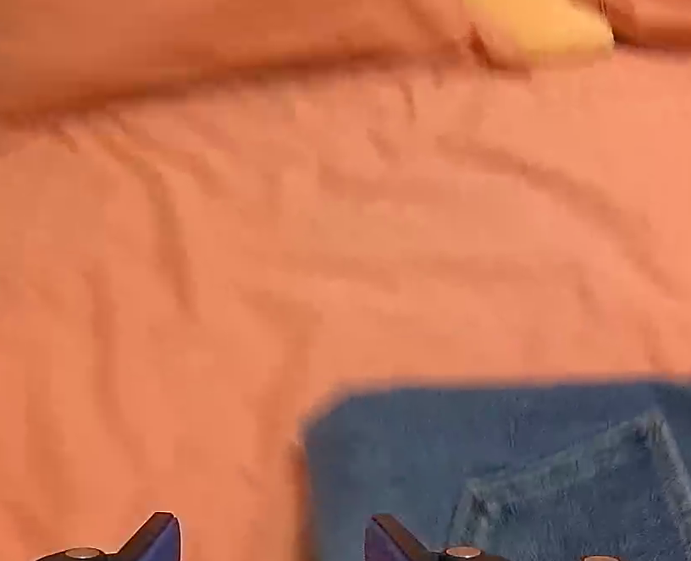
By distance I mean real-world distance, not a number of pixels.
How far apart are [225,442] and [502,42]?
2.068ft

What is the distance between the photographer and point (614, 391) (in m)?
0.311

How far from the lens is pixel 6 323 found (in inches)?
18.54

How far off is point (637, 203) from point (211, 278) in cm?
40.1

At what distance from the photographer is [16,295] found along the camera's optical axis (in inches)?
19.54

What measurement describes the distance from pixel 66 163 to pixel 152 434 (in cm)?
41.0

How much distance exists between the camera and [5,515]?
336mm

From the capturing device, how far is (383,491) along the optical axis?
11.39 inches

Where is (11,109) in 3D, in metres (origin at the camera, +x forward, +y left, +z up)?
(0.751, 0.449, 0.252)

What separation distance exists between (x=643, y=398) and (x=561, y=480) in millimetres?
68

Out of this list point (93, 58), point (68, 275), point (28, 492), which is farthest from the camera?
point (93, 58)

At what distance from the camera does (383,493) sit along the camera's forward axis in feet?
0.946

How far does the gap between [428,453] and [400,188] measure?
0.329 metres

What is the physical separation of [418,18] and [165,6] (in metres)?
0.313

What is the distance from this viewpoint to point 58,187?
626 millimetres

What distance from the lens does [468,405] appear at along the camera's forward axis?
1.029ft

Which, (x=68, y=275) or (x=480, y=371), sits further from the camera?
(x=68, y=275)

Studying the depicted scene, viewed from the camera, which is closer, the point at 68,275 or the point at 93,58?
the point at 68,275

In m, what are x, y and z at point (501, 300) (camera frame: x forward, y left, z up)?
(0.471, -0.120, -0.013)

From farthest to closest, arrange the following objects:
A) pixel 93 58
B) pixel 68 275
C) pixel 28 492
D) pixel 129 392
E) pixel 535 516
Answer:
pixel 93 58, pixel 68 275, pixel 129 392, pixel 28 492, pixel 535 516

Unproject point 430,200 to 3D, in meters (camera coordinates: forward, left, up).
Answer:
(0.565, -0.078, 0.074)

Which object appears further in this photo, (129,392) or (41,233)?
(41,233)

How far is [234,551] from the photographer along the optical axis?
0.333 metres
